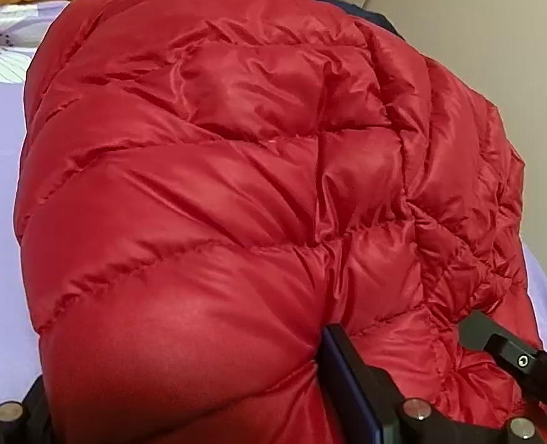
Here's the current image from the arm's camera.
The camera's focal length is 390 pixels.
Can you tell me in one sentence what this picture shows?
A puffy, quilted red garment fills most of the view, with dark gripper parts at the bottom edge and a pale purple surface behind it.
If I'm looking through this camera, how far away is the spot at column 223, row 399?
7.7 cm
Which lies at a shorter distance from the camera: the bunched red jacket seen at column 247, row 177 or the spot at column 458, row 245?
The bunched red jacket seen at column 247, row 177
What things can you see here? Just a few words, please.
Red quilted garment, black gripper parts, pale purple surface, beige wall
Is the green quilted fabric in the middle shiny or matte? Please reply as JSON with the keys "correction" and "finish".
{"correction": "the quilted fabric is red, not green", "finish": "slightly shiny"}
